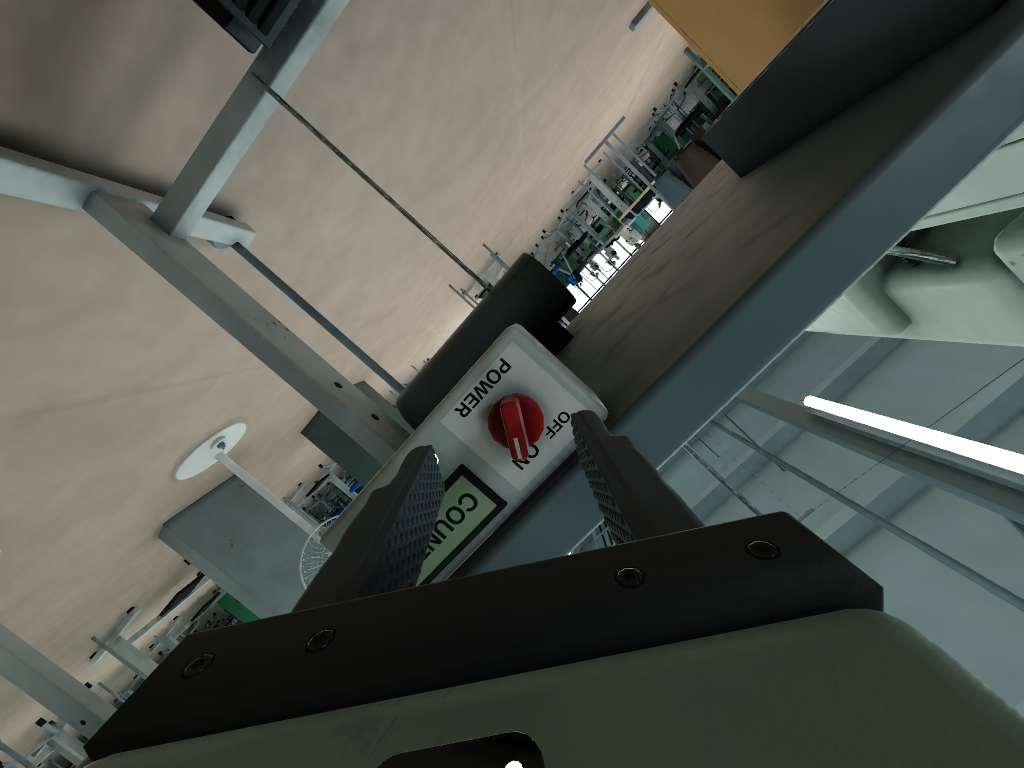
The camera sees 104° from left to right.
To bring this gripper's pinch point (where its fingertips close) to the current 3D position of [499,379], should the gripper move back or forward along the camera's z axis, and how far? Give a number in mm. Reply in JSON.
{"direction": "forward", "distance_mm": 62}

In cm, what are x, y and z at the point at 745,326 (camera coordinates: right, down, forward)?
(12.9, -3.2, 22.0)

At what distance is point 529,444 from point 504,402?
0.036m

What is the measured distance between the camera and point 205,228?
2.657ft

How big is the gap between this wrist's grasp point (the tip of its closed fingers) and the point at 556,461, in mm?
78

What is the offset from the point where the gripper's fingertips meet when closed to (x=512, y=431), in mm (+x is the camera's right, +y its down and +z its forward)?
(3, -5, 36)

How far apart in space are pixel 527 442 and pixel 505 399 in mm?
28

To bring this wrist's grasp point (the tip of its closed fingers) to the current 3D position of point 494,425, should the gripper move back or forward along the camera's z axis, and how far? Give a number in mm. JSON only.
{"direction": "forward", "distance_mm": 55}

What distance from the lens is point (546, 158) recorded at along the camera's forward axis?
281.9 centimetres

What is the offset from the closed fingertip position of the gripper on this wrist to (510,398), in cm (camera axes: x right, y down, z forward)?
(0.2, -2.3, 4.4)

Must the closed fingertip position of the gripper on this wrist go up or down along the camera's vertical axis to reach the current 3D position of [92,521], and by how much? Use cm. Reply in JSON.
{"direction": "down", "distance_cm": 45.2}

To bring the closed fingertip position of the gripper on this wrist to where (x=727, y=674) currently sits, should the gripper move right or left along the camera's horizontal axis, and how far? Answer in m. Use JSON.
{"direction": "right", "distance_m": 0.026}

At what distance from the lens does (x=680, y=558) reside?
0.210 ft

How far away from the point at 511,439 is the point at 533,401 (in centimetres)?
3.0

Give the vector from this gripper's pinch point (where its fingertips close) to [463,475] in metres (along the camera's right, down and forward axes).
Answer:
(-0.028, 0.027, 0.072)

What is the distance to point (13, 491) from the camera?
0.994 metres

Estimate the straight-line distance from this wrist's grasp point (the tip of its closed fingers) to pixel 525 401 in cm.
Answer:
5.7

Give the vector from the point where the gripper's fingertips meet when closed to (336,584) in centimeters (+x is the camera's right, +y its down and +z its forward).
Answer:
(-3.9, 1.6, -8.8)

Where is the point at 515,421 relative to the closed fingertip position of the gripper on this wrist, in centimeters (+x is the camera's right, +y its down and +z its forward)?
(0.4, -1.1, 3.5)

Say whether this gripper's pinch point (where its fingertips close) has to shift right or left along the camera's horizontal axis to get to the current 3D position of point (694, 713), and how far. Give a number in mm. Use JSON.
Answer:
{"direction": "right", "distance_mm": 21}
